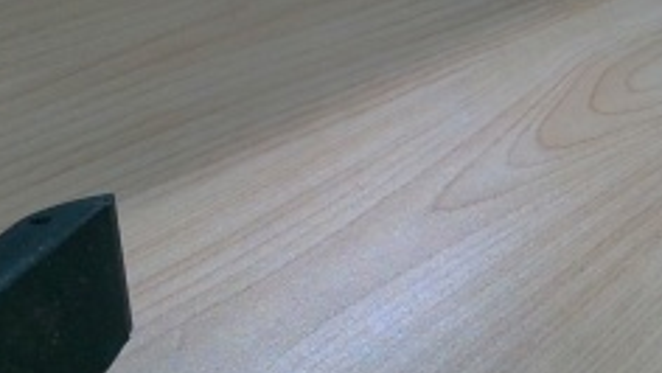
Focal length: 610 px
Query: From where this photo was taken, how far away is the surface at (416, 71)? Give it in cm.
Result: The distance from the camera to the surface at (416, 71) is 18.8 cm.
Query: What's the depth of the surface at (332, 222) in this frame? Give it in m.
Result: The depth of the surface at (332, 222) is 0.142 m.
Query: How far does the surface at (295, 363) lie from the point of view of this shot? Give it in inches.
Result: The surface at (295, 363) is at a depth of 4.5 in.
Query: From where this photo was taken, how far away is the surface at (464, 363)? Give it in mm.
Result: The camera sees the surface at (464, 363) at a depth of 116 mm.
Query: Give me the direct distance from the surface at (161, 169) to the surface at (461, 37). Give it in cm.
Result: A string stretched from the surface at (161, 169) to the surface at (461, 37) would measure 11.0 cm.
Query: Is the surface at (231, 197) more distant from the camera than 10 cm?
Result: Yes
